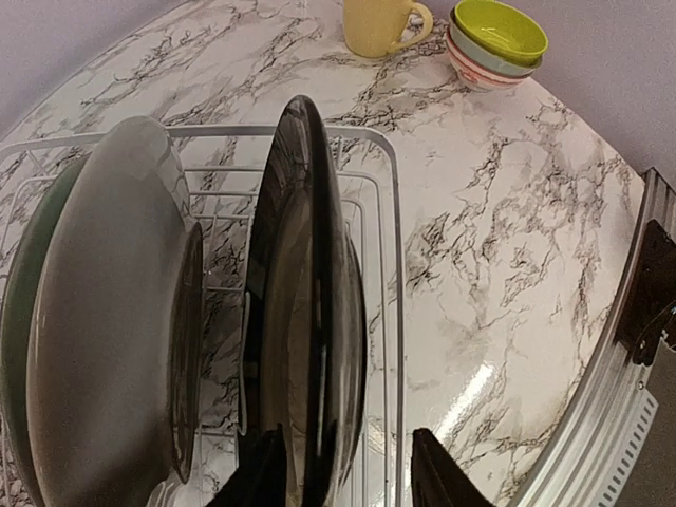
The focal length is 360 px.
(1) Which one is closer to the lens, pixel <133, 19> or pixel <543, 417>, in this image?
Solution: pixel <543, 417>
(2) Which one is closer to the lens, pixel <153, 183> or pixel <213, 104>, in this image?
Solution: pixel <153, 183>
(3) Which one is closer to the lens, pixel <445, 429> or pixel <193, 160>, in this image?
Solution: pixel <445, 429>
